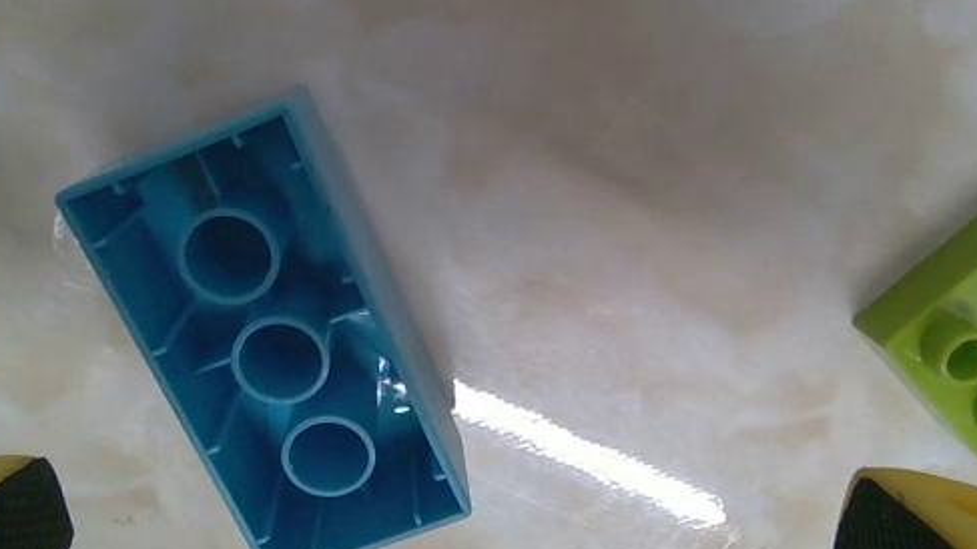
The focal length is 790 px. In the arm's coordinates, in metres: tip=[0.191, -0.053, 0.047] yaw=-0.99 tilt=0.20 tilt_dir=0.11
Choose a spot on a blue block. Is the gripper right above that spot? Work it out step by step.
Blue block: pixel (235, 253)
Going straight down, the gripper lands at: (437, 424)
Error right in the image ≈ -0.027 m
Error up in the image ≈ 0.025 m
Image right, in the arm's axes = (cos(yaw), sin(yaw)) = (cos(-0.99), sin(-0.99)) = (0.549, -0.836)
Image up, in the arm's axes = (-sin(yaw), cos(yaw)) = (0.836, 0.549)
Move = error right * image right + error up * image up = -0.027 * (0.549, -0.836) + 0.025 * (0.836, 0.549) = (0.006, 0.036) m
Target = tip + move = (0.191, -0.053) + (0.006, 0.036) = (0.197, -0.017) m
Distance to move = sqrt(0.006^2 + 0.036^2) = 0.036 m
Lined up (within 0.02 m)? 0.036 >= 0.02, so no
